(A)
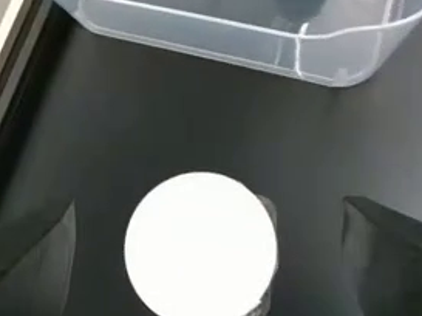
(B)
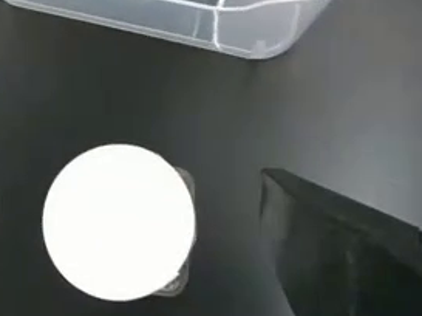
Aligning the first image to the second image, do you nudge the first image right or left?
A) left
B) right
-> A) left
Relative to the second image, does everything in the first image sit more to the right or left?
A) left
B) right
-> B) right
